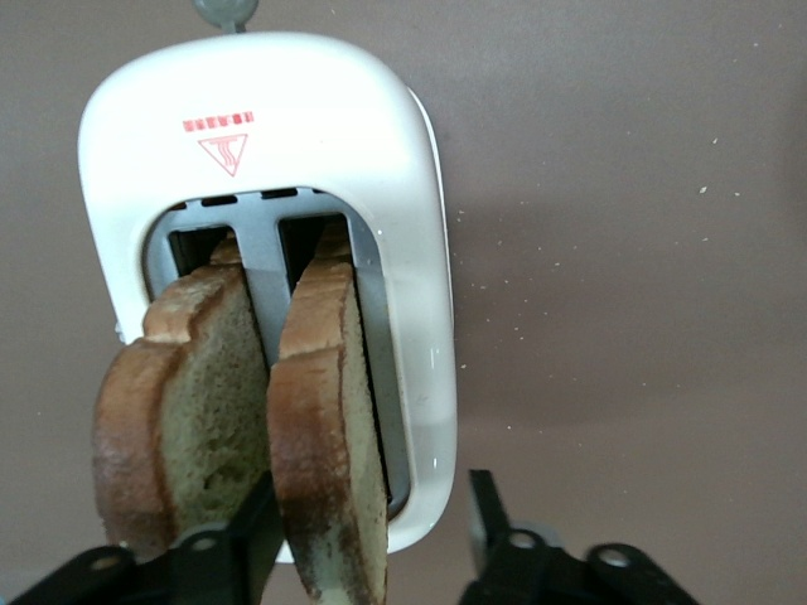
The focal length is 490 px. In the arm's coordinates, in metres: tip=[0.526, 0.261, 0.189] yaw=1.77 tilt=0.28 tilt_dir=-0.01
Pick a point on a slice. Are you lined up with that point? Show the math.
Slice: pixel (325, 459)
Spot straight below the gripper: (377, 492)
Gap right in the image ≈ -0.007 m
Gap up in the image ≈ 0.040 m
Image right, in the arm's axes = (cos(yaw), sin(yaw)) = (cos(1.77), sin(1.77)) = (-0.198, 0.980)
Image up, in the arm's axes = (-sin(yaw), cos(yaw)) = (-0.980, -0.198)
Move = gap right * image right + gap up * image up = -0.007 * (-0.198, 0.980) + 0.040 * (-0.980, -0.198) = (-0.038, -0.015) m
Goal = tip + move = (0.526, 0.261) + (-0.038, -0.015) = (0.488, 0.246) m
Length of the move = sqrt((-0.038)^2 + (-0.015)^2) = 0.041 m
Lined up (within 0.02 m)? 0.041 >= 0.02, so no
